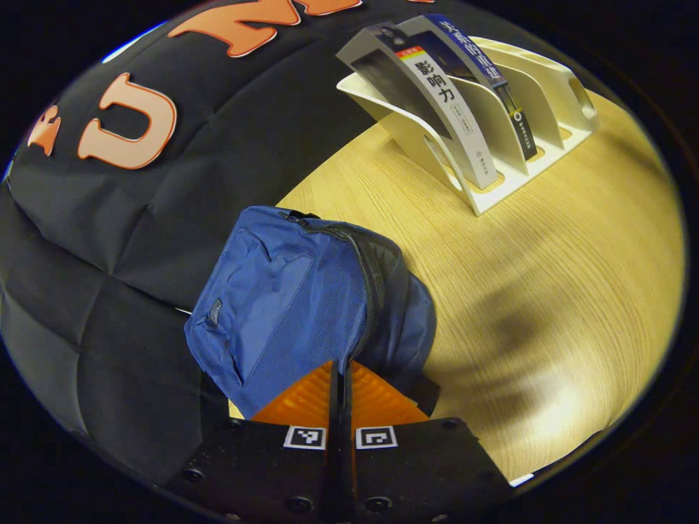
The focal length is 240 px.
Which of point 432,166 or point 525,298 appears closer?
point 525,298

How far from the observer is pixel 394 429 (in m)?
0.062

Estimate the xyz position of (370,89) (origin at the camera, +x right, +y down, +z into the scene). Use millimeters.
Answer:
(39, -303, 266)

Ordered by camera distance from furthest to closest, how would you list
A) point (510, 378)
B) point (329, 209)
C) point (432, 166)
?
point (329, 209)
point (432, 166)
point (510, 378)

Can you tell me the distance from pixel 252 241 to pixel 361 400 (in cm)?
33.2

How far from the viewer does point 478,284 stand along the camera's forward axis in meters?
0.214

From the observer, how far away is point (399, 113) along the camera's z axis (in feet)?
0.552

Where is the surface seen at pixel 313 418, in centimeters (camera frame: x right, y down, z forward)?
(-1.3, 7.3, 7.5)

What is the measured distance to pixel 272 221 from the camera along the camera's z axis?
33.2 cm

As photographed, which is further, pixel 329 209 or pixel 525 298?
pixel 329 209

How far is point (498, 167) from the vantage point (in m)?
0.218

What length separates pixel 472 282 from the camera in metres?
0.219

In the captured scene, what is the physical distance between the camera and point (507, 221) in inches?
8.39

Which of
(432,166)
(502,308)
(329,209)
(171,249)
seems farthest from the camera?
(171,249)

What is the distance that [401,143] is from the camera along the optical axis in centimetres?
30.7

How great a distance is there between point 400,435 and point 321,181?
0.569 meters

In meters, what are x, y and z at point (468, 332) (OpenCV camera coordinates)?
(0.116, 0.076, 0.196)

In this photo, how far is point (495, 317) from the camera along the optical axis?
186 millimetres

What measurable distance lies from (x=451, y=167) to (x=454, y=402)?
246 millimetres

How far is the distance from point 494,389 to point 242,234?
433 millimetres

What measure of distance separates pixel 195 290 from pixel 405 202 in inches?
27.99

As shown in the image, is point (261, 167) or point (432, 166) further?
point (261, 167)
